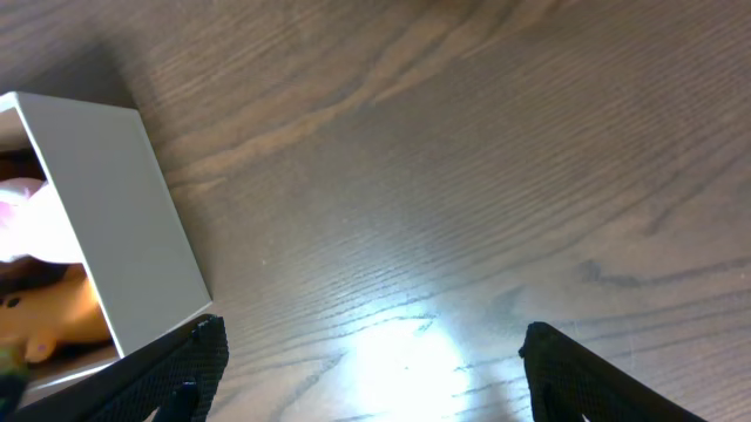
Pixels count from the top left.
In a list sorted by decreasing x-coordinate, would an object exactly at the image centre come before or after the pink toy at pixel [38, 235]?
before
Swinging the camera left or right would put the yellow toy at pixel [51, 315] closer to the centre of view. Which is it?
left
